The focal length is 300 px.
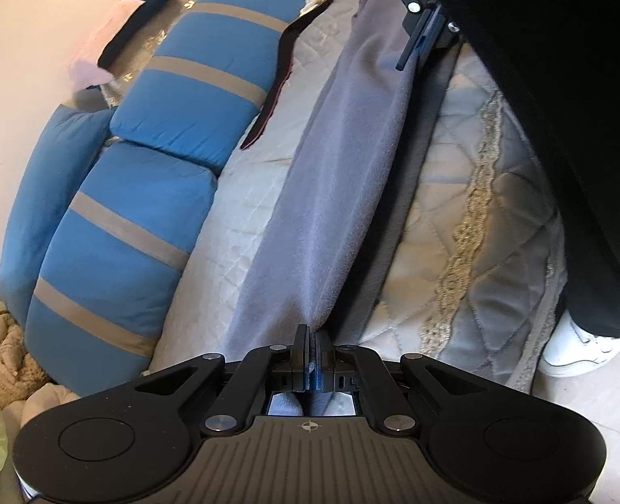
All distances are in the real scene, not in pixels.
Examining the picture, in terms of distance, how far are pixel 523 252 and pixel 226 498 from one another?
0.598 feet

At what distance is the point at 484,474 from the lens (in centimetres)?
3.7

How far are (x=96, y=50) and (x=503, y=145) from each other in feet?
2.955

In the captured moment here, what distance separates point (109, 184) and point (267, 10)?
591 millimetres

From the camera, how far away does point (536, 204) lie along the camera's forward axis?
15.0cm

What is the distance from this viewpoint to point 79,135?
56.7 cm

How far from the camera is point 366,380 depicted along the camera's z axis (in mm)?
82

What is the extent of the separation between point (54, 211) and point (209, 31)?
59.3cm

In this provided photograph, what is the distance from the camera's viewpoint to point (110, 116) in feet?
1.994

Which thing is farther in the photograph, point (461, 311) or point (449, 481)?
point (461, 311)

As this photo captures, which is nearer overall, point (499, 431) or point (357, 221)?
point (499, 431)

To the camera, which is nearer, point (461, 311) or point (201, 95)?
point (461, 311)

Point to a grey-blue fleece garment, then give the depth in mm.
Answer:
(332, 185), 197 mm

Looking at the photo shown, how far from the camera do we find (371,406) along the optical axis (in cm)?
6.6

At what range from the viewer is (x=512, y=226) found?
0.146m

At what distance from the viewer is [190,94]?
0.581 meters

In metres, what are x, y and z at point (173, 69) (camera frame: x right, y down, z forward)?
(-0.320, -0.433, 0.569)

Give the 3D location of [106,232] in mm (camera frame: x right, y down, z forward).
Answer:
(-422, -46, 528)
